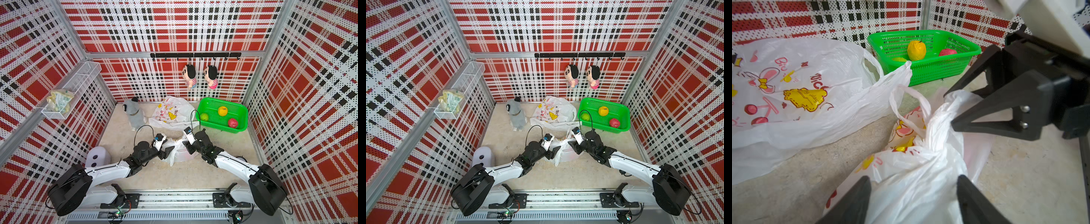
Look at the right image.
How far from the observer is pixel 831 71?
1.041ft

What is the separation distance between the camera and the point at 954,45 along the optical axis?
1.810ft

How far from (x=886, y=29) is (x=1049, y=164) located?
0.712 meters

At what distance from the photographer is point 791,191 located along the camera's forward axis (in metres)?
0.197

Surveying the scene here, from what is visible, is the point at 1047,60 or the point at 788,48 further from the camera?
the point at 788,48

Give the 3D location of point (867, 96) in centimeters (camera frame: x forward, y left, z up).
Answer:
(23.8, 8.6, 2.5)

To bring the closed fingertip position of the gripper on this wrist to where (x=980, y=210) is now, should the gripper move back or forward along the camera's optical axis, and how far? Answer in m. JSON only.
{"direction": "back", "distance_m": 0.031}

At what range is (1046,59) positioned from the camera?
0.322ft

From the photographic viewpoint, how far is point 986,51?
0.477 feet

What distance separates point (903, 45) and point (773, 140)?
50.2 centimetres

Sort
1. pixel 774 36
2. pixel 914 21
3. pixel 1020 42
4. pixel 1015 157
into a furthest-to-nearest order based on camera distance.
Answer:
pixel 914 21, pixel 774 36, pixel 1015 157, pixel 1020 42

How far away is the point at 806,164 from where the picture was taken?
22.6 cm

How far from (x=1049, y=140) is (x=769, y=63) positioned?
0.697m

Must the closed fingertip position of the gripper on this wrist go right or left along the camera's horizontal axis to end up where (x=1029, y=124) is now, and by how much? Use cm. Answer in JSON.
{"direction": "right", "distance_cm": 9.5}

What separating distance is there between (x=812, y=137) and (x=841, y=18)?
445mm

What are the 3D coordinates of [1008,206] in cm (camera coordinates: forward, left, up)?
(21.0, -16.0, -15.0)

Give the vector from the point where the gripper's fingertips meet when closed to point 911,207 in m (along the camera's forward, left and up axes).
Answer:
(0.001, 0.001, -0.019)

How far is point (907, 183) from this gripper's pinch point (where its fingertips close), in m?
0.010

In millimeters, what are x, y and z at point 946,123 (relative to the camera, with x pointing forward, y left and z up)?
(134, -36, -13)

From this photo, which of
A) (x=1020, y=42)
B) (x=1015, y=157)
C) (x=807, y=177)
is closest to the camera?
(x=1020, y=42)

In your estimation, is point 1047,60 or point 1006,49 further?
point 1006,49

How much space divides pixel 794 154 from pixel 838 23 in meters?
0.439

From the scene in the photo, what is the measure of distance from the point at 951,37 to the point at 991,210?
24.61 inches

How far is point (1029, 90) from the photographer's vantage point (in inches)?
3.45

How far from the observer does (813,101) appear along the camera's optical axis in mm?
279

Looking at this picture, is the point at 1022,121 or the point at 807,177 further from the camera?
the point at 807,177

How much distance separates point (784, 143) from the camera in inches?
7.33
